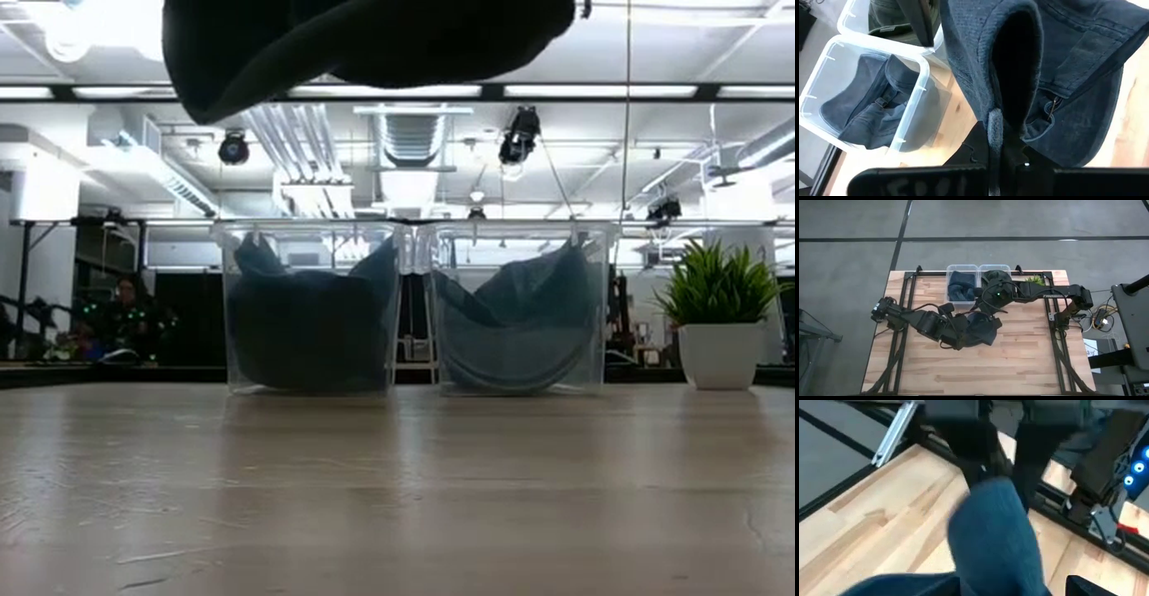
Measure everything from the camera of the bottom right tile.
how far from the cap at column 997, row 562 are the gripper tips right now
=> That's about 0.025 m.
